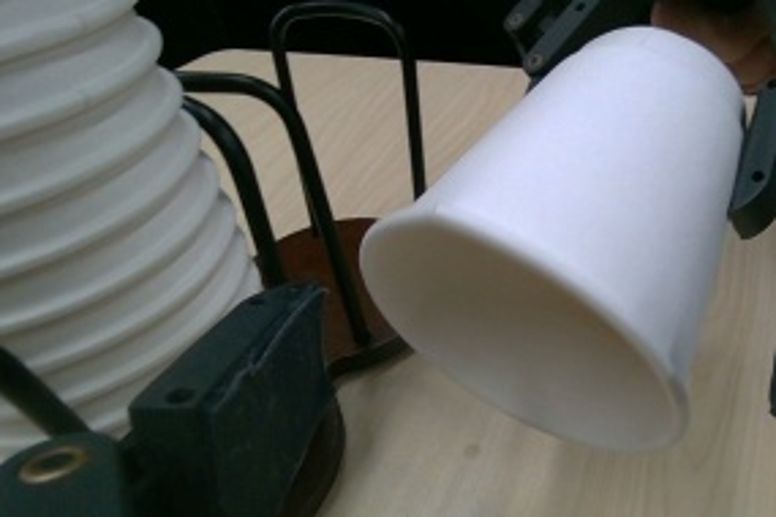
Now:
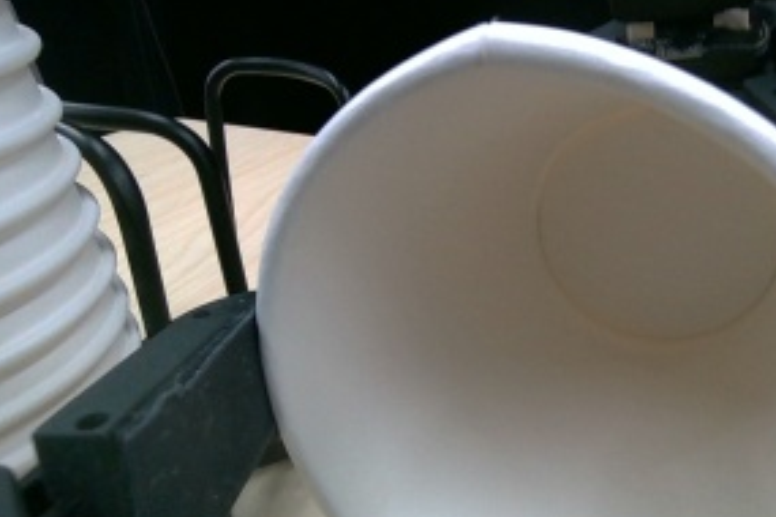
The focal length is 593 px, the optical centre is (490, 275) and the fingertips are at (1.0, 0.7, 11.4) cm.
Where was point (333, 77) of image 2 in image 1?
[385, 14]
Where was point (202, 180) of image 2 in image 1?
[288, 129]
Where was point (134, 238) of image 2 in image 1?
[246, 190]
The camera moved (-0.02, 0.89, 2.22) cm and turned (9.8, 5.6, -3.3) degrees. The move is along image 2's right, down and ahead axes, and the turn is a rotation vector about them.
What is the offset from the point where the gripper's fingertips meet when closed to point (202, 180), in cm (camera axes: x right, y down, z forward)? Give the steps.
Match in image 1: (288, 129)
Lens distortion: small
Corrected for the turn = (288, 129) rotated by (-9.8, -5.6, 3.3) degrees = (234, 217)
Shift in y = 217 - 180 = 37 px
Pixels from centre = 217 - 275 = -58 px
Depth = (focal length × move down - pixels from centre × move ahead) / shift = (593 × 0.89 - (-58) × 2.22) / 37 = (527.77 - (-128.76)) / 37 = 656.53 / 37 = 17.7 cm
Right of the camera = (x - centre x) × depth / focal length = (202 - 490) × 17.7 / 593 = -8.6 cm
Down from the camera = (y - centre y) × depth / focal length = (180 - 275) × 17.7 / 593 = -2.8 cm
Offset = (right, down, depth) - fingertips = (-8.6, -2.8, 17.7) - (1.0, 0.7, 11.4) = (-9.6, -3.5, 6.3) cm
Between the fingers? no
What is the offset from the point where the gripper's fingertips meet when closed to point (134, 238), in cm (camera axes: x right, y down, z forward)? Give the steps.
Match in image 1: (246, 190)
Lens distortion: small
Corrected for the turn = (246, 190) rotated by (-9.8, -5.6, 3.3) degrees = (181, 274)
Shift in x = 181 - 134 = 47 px
Pixels from centre = 181 - 490 = -309 px
Depth = (focal length × move right - pixels from centre × move ahead) / shift = (593 × (-0.02) - (-309) × 2.22) / 47 = (-11.86 - (-685.98)) / 47 = 674.12 / 47 = 14.3 cm
Right of the camera = (x - centre x) × depth / focal length = (134 - 490) × 14.3 / 593 = -8.6 cm
Down from the camera = (y - centre y) × depth / focal length = (238 - 275) × 14.3 / 593 = -0.9 cm
Offset = (right, down, depth) - fingertips = (-8.6, -0.9, 14.3) - (1.0, 0.7, 11.4) = (-9.6, -1.6, 2.9) cm
Between the fingers? no
